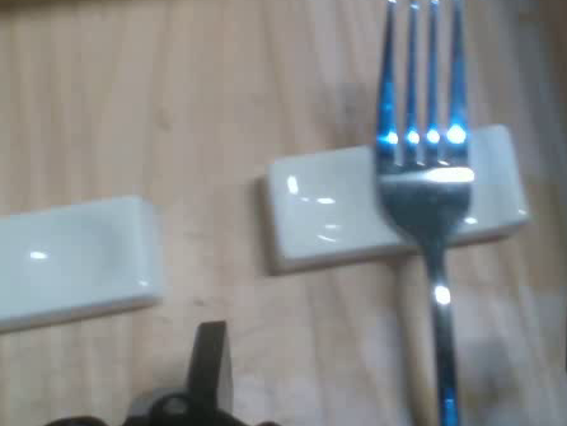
depth to pixel (375, 76) (cm)	25.2
depth of pixel (257, 34) (cm)	25.4
pixel (362, 295) depth value (cm)	23.6
pixel (566, 139) depth value (cm)	24.6
pixel (500, 14) distance from viewpoint (cm)	25.6
